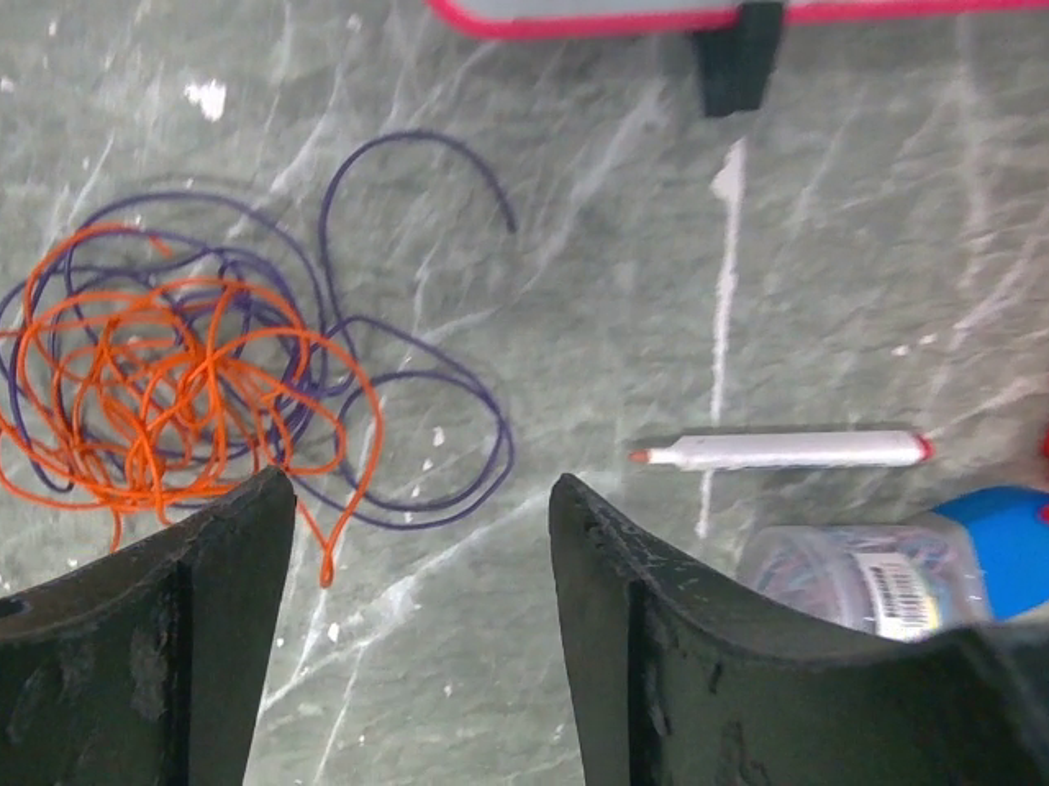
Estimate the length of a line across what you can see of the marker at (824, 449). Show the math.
Physical size ≈ 11.2 cm
Endpoints: (630, 454), (933, 447)
Size in pixels = √((933 - 630)² + (454 - 447)²) = 303 px
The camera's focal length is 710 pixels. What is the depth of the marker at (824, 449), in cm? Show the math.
Distance = focal length · physical size / size in pixels = 710 · 11.2 / 303 = 26.2 cm
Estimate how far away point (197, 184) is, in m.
0.234
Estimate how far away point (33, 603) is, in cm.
7.7
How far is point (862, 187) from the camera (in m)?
0.250
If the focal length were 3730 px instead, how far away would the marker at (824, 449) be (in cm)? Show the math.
Distance = focal length · physical size / size in pixels = 3730 · 11.2 / 303 = 137.9 cm
